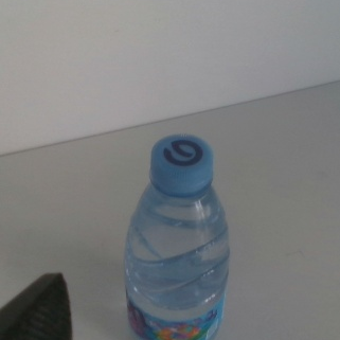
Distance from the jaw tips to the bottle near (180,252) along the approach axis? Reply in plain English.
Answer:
Estimated 128 mm.
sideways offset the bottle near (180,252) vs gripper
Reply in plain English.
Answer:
Best guess: 16 mm left.
